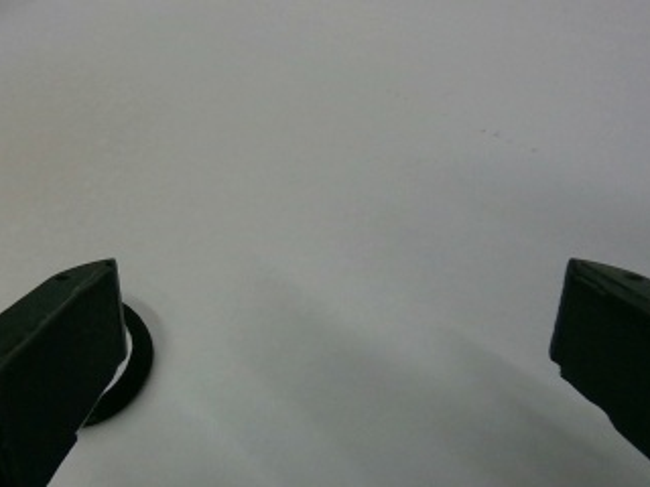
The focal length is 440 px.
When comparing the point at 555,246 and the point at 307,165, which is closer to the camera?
the point at 555,246

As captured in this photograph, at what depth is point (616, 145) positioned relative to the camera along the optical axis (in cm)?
16.5

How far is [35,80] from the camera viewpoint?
252 mm

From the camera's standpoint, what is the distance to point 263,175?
179 millimetres

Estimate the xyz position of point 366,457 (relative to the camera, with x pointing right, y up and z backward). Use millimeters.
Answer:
(11, -55, -114)

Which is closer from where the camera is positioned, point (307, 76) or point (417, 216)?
point (417, 216)

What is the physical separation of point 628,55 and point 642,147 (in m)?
0.056

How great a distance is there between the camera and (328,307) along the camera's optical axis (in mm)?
141

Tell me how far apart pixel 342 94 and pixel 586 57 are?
0.105 m

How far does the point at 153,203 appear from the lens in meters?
0.178

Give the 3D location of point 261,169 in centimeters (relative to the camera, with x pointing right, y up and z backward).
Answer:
(-2.7, 3.1, -18.1)

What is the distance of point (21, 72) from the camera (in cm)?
26.1

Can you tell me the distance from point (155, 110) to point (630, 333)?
212 millimetres

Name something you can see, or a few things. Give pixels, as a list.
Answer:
- ring (133, 368)

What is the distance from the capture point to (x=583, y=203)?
15.2 centimetres

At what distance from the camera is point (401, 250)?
0.492 feet

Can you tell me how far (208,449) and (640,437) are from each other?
0.321ft

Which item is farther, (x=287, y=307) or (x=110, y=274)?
(x=287, y=307)
